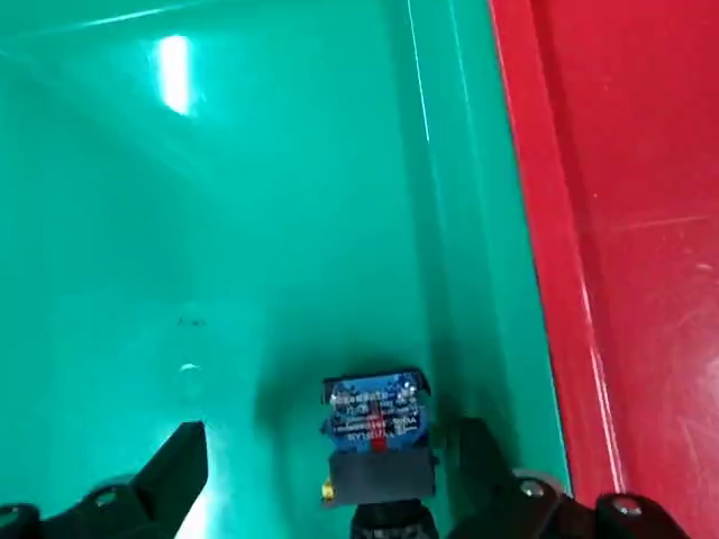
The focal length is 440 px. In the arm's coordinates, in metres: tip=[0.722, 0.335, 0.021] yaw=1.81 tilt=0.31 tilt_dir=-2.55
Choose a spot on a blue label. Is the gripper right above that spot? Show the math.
Blue label: at (376, 431)
Where the gripper would land: (337, 423)
Gap right in the image ≈ 0.016 m
Gap up in the image ≈ 0.000 m
Image right, in the arm's axes = (cos(yaw), sin(yaw)) = (cos(1.81), sin(1.81)) = (-0.237, 0.972)
Image up, in the arm's axes = (-sin(yaw), cos(yaw)) = (-0.972, -0.237)
Move = gap right × image right + gap up × image up = 0.016 × (-0.237, 0.972) + 0.000 × (-0.972, -0.237) = (-0.004, 0.016) m
New position = tip + move = (0.722, 0.335) + (-0.004, 0.016) = (0.718, 0.351) m
Distance to move = √((-0.004)² + 0.016²) = 0.016 m
Lined up (within 0.02 m)? 0.016 < 0.02, so yes
